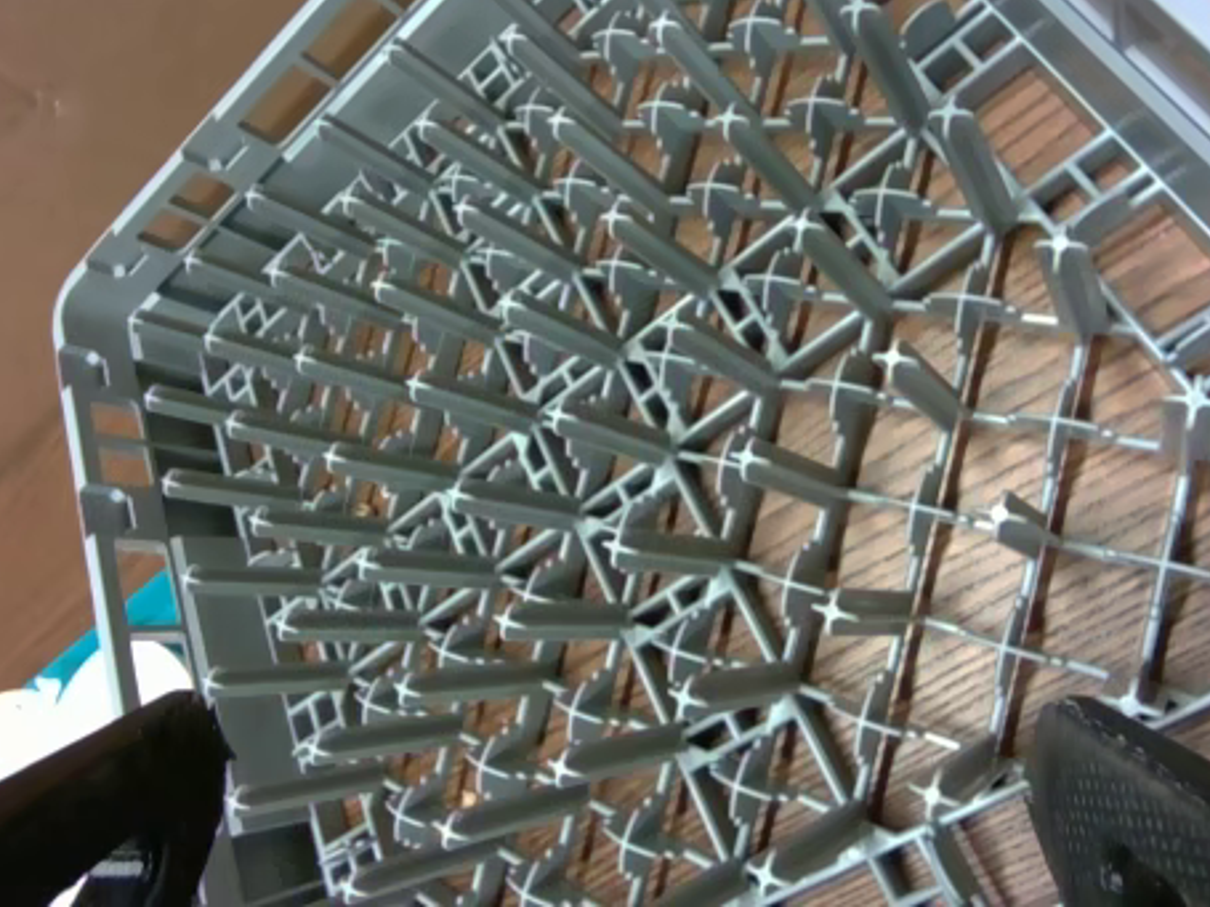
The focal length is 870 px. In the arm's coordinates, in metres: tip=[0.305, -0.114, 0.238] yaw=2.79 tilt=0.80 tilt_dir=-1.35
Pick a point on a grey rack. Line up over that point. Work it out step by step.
Grey rack: at (416, 299)
Spot straight below the gripper: (968, 659)
Offset right in the image ~ -0.235 m
Offset up in the image ~ 0.163 m
Image right, in the arm's axes = (cos(yaw), sin(yaw)) = (cos(2.79), sin(2.79)) = (-0.939, 0.344)
Image up, in the arm's axes = (-sin(yaw), cos(yaw)) = (-0.344, -0.939)
Move = offset right * image right + offset up * image up = -0.235 * (-0.939, 0.344) + 0.163 * (-0.344, -0.939) = (0.165, -0.234) m
New position = tip + move = (0.305, -0.114) + (0.165, -0.234) = (0.470, -0.348) m
Distance to move = sqrt(0.165**2 + (-0.234)**2) = 0.286 m
Lined up already (within 0.02 m)? 0.286 >= 0.02, so no
